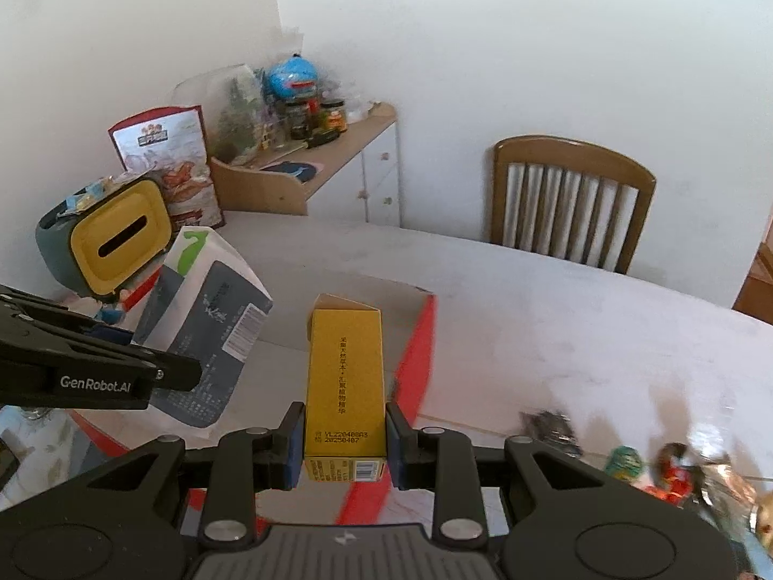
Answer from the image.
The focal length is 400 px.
**How wide does the tall yellow carton measure?**
2.7cm

**How far from the camera would you say the tall yellow carton is?**
13.9cm

